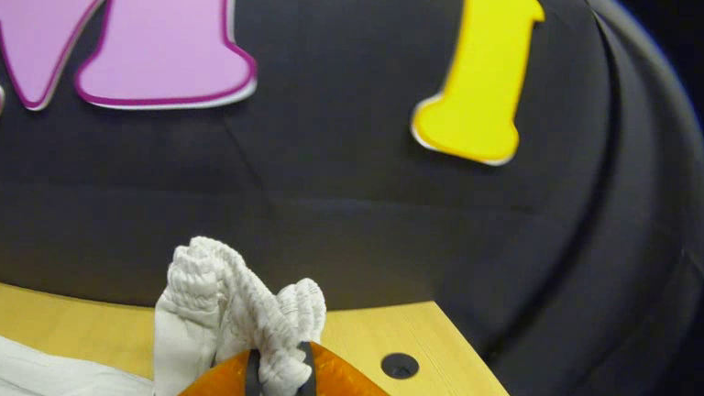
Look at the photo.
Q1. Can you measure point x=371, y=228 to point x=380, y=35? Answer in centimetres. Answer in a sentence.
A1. The direct distance between point x=371, y=228 and point x=380, y=35 works out to 23.6 centimetres.

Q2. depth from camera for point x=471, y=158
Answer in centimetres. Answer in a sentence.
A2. The distance between the lens and point x=471, y=158 is 33.8 centimetres.

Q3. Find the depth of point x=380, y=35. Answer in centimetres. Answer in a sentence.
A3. The depth of point x=380, y=35 is 23.1 centimetres.

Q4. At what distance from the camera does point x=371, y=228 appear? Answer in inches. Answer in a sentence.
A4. The depth of point x=371, y=228 is 13.5 inches.

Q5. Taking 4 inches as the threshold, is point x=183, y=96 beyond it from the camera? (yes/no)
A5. Yes

